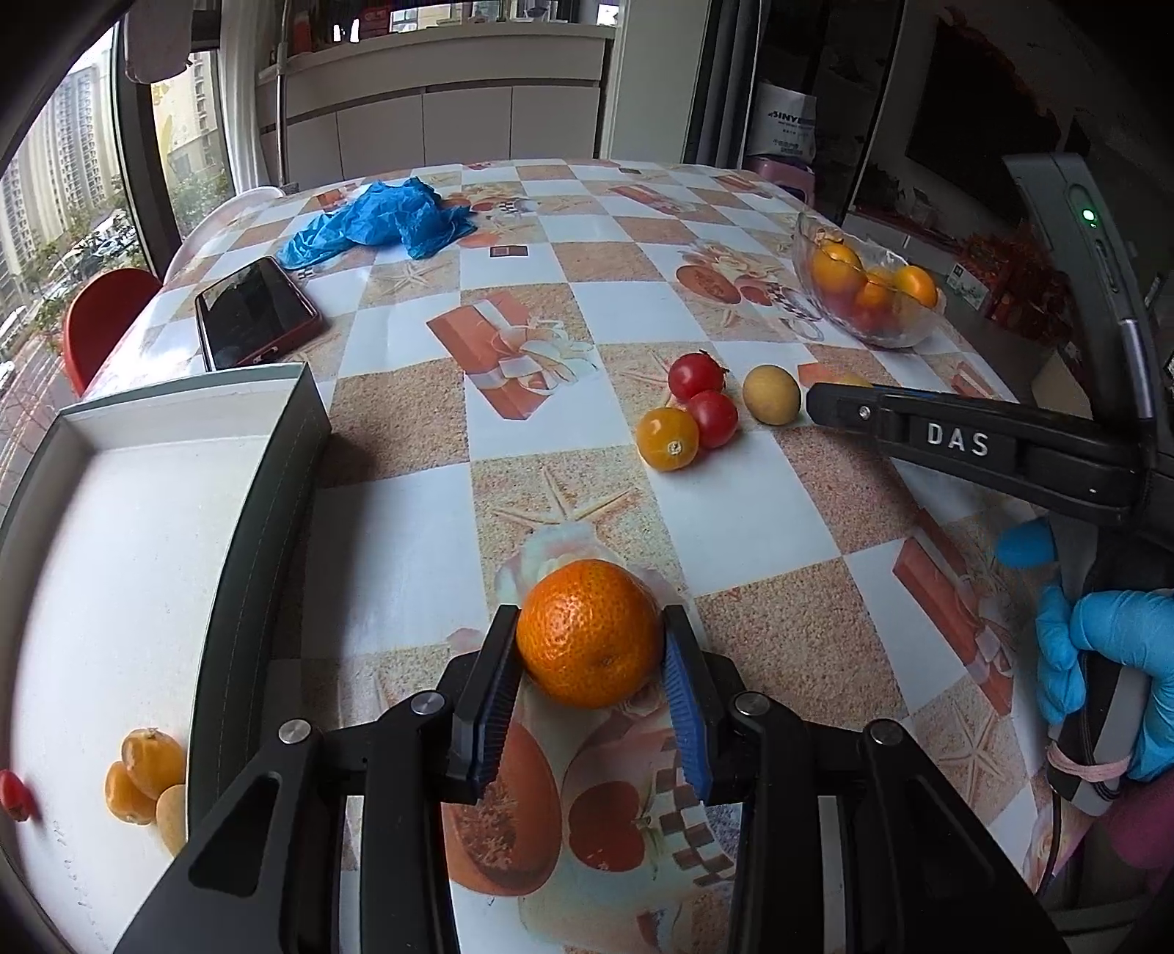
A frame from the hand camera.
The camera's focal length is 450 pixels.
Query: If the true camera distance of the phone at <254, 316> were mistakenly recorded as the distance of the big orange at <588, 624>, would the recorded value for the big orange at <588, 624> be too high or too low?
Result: too high
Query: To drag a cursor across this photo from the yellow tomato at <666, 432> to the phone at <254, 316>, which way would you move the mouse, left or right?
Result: left
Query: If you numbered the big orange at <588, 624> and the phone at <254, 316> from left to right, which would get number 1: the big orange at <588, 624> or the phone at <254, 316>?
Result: the phone
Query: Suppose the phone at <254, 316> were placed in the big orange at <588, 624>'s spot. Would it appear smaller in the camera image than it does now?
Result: no
